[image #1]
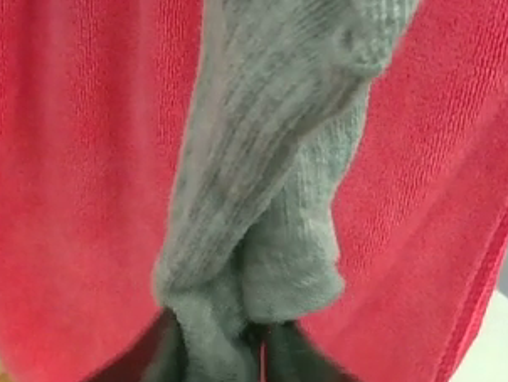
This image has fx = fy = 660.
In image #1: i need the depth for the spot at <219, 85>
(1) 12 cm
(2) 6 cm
1
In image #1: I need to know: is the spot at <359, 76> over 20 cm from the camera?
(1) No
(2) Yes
1
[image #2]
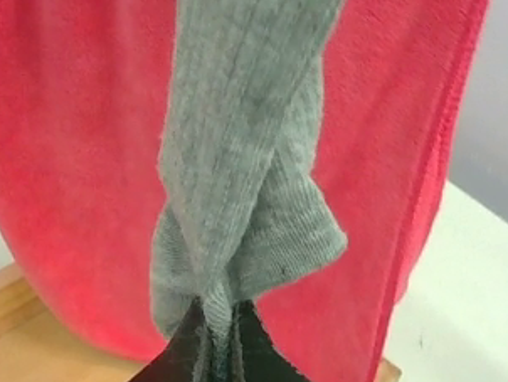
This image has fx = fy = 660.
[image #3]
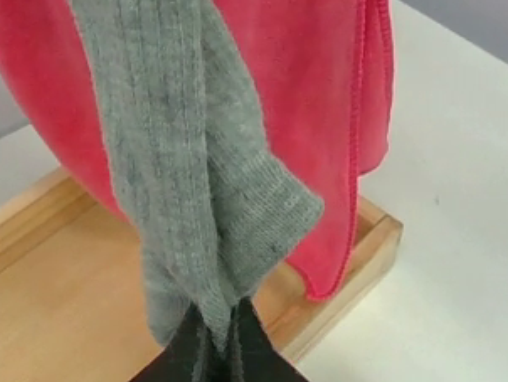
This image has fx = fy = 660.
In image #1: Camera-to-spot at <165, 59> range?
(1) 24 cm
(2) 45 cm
1
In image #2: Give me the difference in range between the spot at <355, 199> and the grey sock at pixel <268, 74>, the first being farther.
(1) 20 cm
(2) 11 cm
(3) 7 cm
1
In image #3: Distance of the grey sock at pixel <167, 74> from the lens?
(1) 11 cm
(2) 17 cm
1
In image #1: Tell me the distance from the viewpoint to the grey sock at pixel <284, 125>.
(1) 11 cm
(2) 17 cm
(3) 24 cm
1
